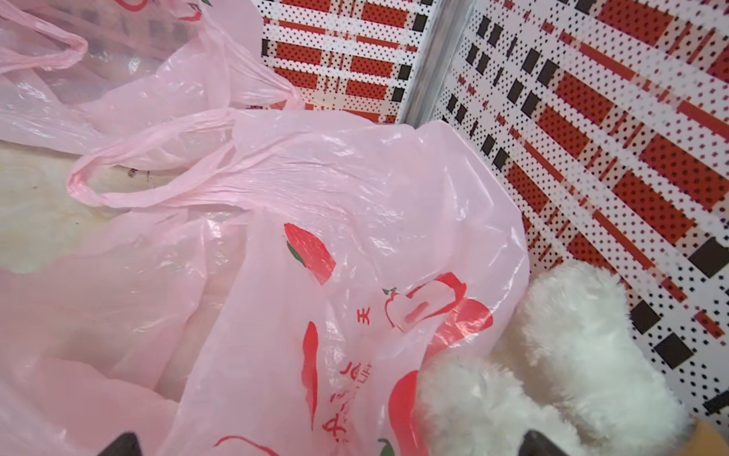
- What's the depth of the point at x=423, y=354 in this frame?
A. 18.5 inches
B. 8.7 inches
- B. 8.7 inches
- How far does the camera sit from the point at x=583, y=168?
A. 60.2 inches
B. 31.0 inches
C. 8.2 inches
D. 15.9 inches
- D. 15.9 inches
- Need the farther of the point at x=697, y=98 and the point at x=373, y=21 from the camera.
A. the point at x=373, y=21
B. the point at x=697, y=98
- A. the point at x=373, y=21
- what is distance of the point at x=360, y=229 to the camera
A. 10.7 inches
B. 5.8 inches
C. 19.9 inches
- A. 10.7 inches
